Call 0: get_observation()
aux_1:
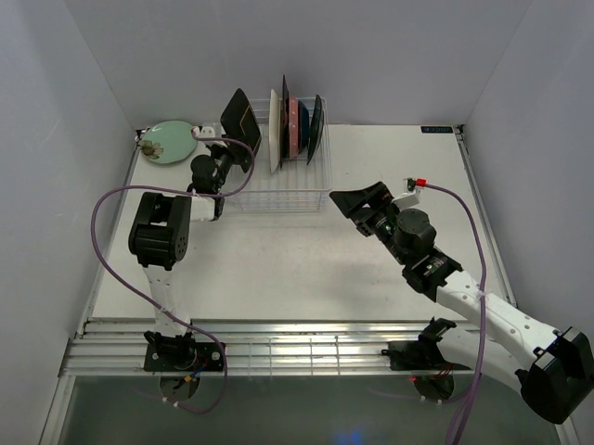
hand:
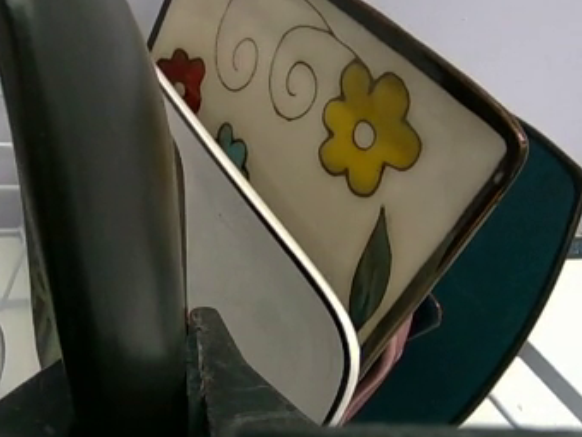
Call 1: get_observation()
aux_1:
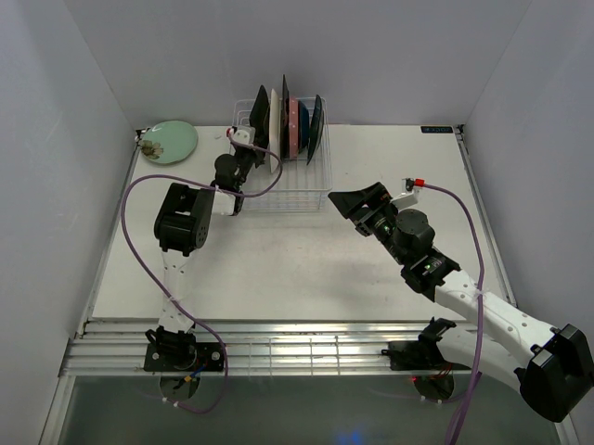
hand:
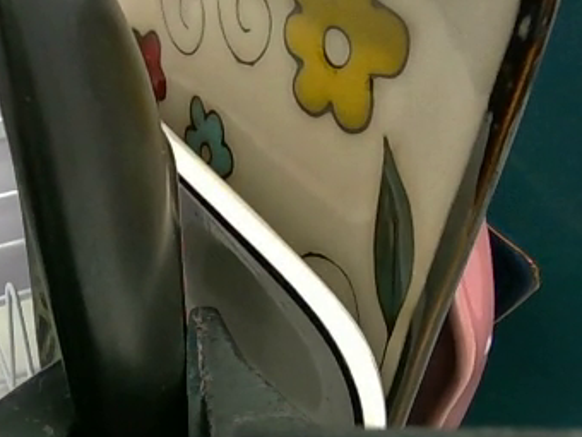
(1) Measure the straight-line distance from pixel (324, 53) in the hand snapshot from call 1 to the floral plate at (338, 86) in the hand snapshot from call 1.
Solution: 10 mm.
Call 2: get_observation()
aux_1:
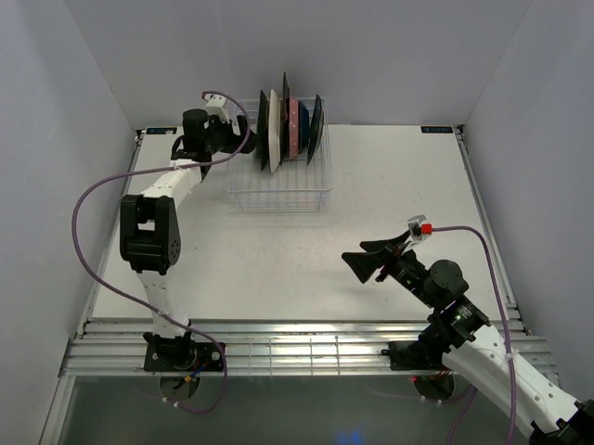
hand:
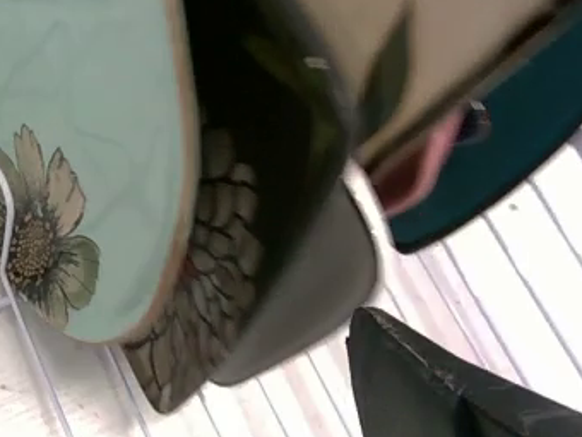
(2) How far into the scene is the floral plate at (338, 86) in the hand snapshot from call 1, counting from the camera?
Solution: 174 mm.
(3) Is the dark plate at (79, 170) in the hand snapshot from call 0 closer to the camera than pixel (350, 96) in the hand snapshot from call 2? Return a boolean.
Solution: True
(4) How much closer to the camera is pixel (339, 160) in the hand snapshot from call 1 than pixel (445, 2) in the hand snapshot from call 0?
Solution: 297 mm.
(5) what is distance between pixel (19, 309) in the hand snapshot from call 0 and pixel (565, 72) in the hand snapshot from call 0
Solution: 472 mm.
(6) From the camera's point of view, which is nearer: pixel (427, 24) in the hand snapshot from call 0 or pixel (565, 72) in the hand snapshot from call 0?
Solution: Pixel (427, 24) in the hand snapshot from call 0.
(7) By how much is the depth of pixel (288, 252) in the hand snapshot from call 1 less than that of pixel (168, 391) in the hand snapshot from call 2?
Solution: 123 mm.
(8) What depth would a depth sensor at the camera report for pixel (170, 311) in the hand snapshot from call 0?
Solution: 92 mm.
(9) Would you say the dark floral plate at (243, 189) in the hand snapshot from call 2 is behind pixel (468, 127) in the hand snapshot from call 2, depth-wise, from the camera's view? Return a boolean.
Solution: False
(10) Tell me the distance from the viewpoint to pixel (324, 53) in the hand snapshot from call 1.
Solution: 177 mm.
